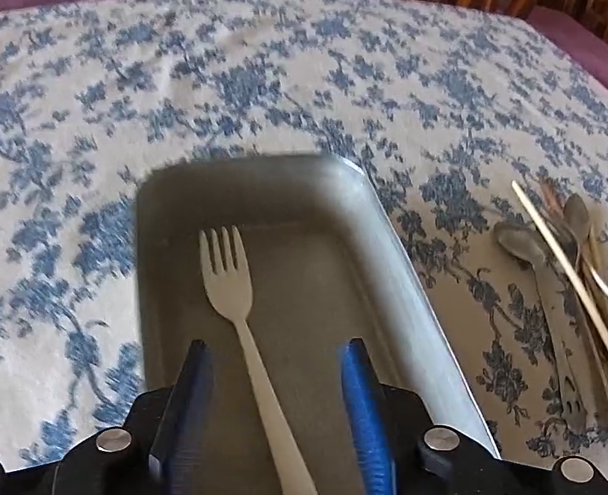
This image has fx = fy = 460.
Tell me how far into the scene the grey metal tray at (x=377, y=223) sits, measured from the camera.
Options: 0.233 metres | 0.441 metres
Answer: 0.233 metres
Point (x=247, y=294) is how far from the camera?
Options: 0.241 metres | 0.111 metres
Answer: 0.241 metres
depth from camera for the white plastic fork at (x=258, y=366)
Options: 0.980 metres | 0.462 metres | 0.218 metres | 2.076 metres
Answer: 0.218 metres
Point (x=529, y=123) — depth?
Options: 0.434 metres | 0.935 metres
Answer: 0.434 metres
